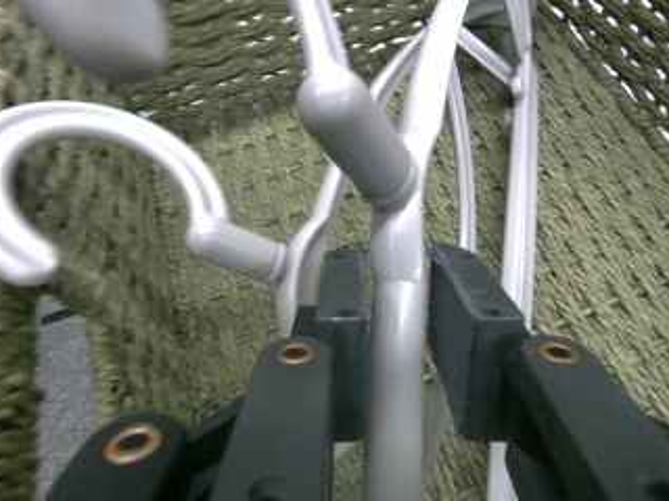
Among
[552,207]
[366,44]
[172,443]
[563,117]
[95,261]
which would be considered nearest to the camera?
[172,443]

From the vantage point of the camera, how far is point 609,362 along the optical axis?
175mm

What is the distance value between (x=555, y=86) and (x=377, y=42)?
0.102 m

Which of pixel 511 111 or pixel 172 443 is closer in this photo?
pixel 172 443

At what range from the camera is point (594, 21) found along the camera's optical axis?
227 mm

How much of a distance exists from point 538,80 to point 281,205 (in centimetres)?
15.8

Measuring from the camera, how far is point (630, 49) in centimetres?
21.1

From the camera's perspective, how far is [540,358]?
0.068 m

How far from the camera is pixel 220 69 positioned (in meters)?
0.237

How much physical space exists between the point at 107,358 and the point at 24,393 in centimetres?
3.7

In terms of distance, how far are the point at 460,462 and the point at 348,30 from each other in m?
0.217

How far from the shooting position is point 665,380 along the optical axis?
16.9 centimetres

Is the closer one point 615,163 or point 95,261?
point 95,261

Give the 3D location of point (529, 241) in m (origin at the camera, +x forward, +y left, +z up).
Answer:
(0.197, -0.087, 0.004)

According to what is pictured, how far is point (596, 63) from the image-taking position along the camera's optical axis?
23.5cm

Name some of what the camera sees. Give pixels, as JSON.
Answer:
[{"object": "grey plastic hanger", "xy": [394, 345]}]

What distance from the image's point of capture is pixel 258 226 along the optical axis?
0.770 ft

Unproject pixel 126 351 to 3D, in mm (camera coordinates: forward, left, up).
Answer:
(154, 68, -34)
